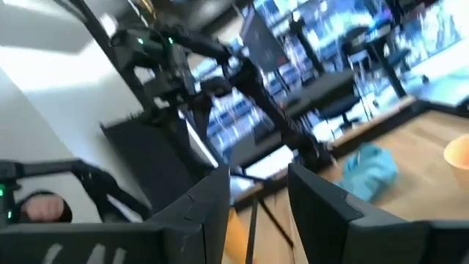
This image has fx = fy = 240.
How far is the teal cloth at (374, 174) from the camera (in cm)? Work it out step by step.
Physical span ≈ 11.2 cm
Edges: (347, 160), (392, 183)
Apparent span = √((392 - 347)² + (183 - 160)²) = 51 px
Depth = focal length × physical span / apparent span = 240 × 11.2 / 51 = 52.7 cm
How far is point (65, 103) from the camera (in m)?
2.843
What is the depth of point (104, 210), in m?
2.590
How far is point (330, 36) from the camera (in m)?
3.447
